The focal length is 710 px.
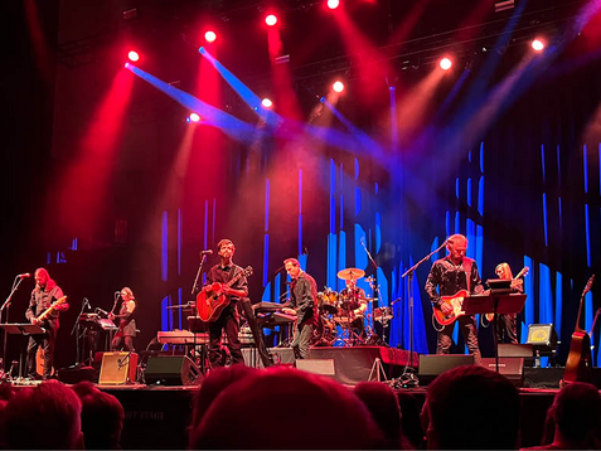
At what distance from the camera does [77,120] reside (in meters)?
16.3

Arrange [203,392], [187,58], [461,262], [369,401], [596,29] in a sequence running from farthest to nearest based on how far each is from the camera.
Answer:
[187,58] → [596,29] → [461,262] → [369,401] → [203,392]

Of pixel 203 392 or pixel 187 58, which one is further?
pixel 187 58

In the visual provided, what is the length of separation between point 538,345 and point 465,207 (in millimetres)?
4484

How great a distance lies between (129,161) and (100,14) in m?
3.45

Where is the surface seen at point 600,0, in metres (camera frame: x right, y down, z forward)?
(4.77, -3.58, 11.45)

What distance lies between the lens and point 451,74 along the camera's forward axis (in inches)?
559

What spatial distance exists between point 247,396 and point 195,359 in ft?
37.2

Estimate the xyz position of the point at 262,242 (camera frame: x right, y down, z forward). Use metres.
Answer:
(-0.86, 0.39, 16.14)

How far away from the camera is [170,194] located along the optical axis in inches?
663

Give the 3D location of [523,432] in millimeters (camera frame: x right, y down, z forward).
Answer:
(1939, 1803, 6243)

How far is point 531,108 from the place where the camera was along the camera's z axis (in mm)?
13609

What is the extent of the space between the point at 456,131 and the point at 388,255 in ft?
9.33

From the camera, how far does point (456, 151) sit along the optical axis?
1431 centimetres

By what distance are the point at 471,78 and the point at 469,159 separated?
5.23 feet

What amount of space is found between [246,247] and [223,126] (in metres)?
2.88

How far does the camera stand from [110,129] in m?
16.5

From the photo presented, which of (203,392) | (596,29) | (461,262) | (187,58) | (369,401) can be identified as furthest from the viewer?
(187,58)

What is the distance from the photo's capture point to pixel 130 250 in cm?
1653

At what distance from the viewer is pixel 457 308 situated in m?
8.72

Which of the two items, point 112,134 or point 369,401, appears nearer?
point 369,401

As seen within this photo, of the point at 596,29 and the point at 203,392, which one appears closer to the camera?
the point at 203,392

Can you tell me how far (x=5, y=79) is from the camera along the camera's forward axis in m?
15.0
